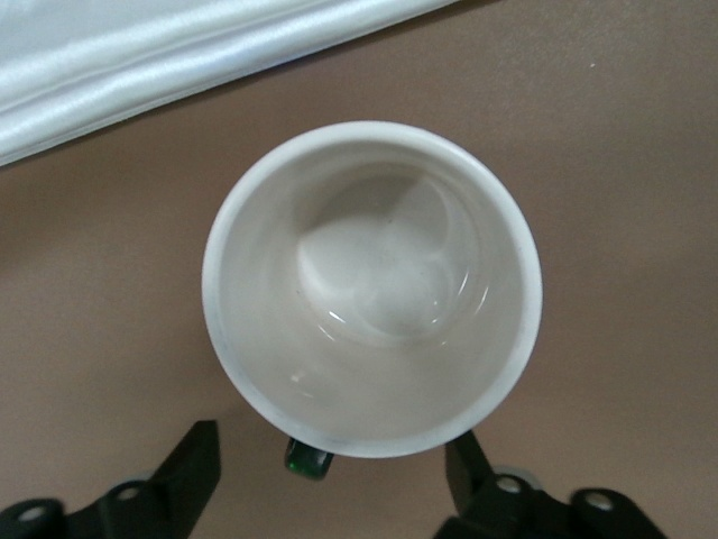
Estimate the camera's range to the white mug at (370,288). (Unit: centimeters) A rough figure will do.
That's 19cm.
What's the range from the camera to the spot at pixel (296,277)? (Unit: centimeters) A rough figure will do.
Looks like 19cm.
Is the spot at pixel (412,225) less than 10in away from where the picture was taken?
yes
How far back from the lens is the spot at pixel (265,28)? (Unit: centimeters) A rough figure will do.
Maybe 18cm.
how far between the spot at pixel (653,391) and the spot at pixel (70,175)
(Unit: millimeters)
I'd say 300mm.
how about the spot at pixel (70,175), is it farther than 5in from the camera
yes
